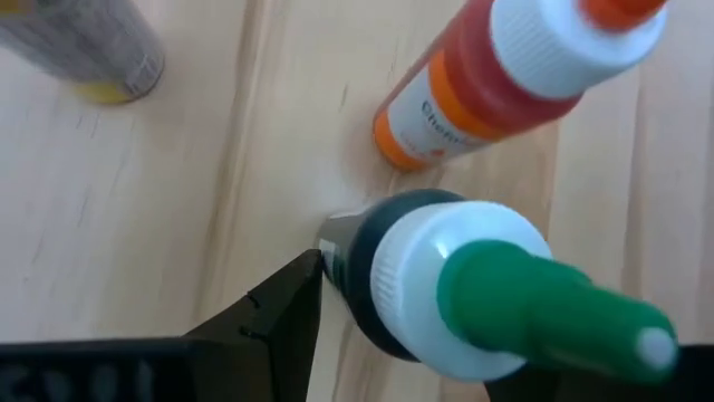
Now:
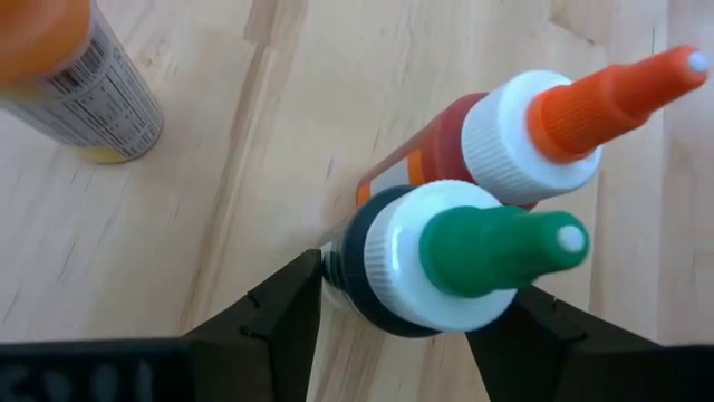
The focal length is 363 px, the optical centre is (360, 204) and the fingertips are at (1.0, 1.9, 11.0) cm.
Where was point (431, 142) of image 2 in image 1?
[456, 37]
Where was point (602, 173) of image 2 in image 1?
[643, 76]
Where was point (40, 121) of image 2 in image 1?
[25, 43]
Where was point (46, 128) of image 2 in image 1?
[33, 54]
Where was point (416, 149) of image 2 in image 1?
[439, 50]
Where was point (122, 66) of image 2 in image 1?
out of view
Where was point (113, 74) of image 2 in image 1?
out of view
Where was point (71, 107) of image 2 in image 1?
[57, 26]
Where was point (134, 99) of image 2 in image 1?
[126, 20]
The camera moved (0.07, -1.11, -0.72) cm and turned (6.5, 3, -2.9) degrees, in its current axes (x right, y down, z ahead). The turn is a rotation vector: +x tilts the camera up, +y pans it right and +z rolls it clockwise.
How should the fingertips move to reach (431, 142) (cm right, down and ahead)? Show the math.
Match in image 1: (456, 37)
Lens distortion: small
Without the rotation = (456, 37) rotated by (-6.5, -3, 2.9) degrees = (439, 91)
Parallax in y = 91 − 142 = -51 px
Pixels from centre = 91 − 204 = -113 px
Depth = (focal length × move down − pixels from centre × move ahead) / parallax = (363 × (-1.11) − (-113) × (-0.72)) / (-51) = (-402.93 − 81.36) / (-51) = -484.29 / (-51) = 9.5 cm
Right of the camera = (x − centre x) × depth / focal length = (431 − 360) × 9.5 / 363 = 1.9 cm
Down from the camera = (y − centre y) × depth / focal length = (142 − 204) × 9.5 / 363 = -1.6 cm
From the fingertips = (right, down, depth) − fingertips = (1.9, -1.6, 9.5) − (1.0, 1.9, 11.0) = (0.9, -3.5, -1.5) cm
Is that point where the fingertips would close? no
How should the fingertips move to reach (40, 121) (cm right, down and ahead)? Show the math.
Match in image 1: (25, 43)
Lens distortion: small
Without the rotation = (25, 43) rotated by (-6.5, -3, 2.9) degrees = (13, 67)
Parallax in y = 67 − 121 = -54 px
Pixels from centre = 67 − 204 = -137 px
Depth = (focal length × move down − pixels from centre × move ahead) / parallax = (363 × (-1.11) − (-137) × (-0.72)) / (-54) = (-402.93 − 98.64) / (-54) = -501.57 / (-54) = 9.3 cm
Right of the camera = (x − centre x) × depth / focal length = (40 − 360) × 9.3 / 363 = -8.2 cm
Down from the camera = (y − centre y) × depth / focal length = (121 − 204) × 9.3 / 363 = -2.1 cm
From the fingertips = (right, down, depth) − fingertips = (-8.2, -2.1, 9.3) − (1.0, 1.9, 11.0) = (-9.2, -4.0, -1.7) cm
Is that point where the fingertips would close? no
